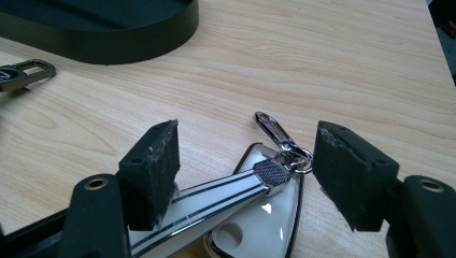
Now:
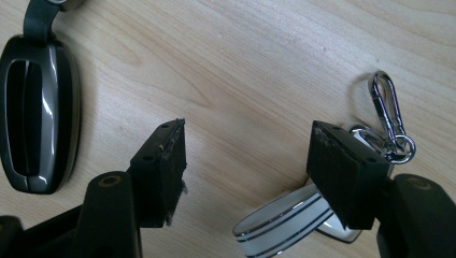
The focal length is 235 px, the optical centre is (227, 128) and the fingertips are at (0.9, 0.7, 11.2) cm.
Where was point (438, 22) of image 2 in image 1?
[293, 87]
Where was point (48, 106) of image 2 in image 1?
out of view
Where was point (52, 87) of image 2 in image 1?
out of view
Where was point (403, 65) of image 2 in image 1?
[279, 110]
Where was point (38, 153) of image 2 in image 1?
out of view
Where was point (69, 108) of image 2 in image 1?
out of view
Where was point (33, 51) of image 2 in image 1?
out of view
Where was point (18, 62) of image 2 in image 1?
out of view
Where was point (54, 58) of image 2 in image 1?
out of view
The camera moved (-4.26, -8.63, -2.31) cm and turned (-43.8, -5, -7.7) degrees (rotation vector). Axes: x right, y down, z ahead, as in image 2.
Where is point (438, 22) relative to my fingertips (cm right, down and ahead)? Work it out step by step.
In image 1: (293, 87)
Lens distortion: small
Corrected for the turn = (293, 87) rotated by (43.8, 5, 7.7) degrees = (395, -177)
Shift in y = -177 - 22 = -199 px
Pixels from centre = -177 - 128 = -305 px
Depth = (focal length × move down - pixels from centre × move ahead) / shift = (235 × (-8.63) - (-305) × (-2.31)) / (-199) = (-2028.05 - 704.55) / (-199) = -2732.6 / (-199) = 13.7 cm
Right of the camera = (x - centre x) × depth / focal length = (438 - 227) × 13.7 / 235 = 12.3 cm
Down from the camera = (y - centre y) × depth / focal length = (22 - 128) × 13.7 / 235 = -6.2 cm
Offset = (right, down, depth) - fingertips = (12.3, -6.2, 13.7) - (0.9, 0.7, 11.2) = (11.4, -6.9, 2.5) cm
Would the fingertips close on that exact spot? no
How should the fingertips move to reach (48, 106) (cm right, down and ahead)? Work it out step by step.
In image 1: out of view, so can't triangulate
Estimated depth ≈ 12.5 cm
Right of the camera = (x - centre x) × depth / focal length = (48 - 227) × 12.5 / 235 = -9.5 cm
Down from the camera = (y - centre y) × depth / focal length = (106 - 128) × 12.5 / 235 = -1.2 cm
Offset = (right, down, depth) - fingertips = (-9.5, -1.2, 12.5) - (0.9, 0.7, 11.2) = (-10.4, -1.9, 1.3) cm
Would the fingertips close on that exact spot? no
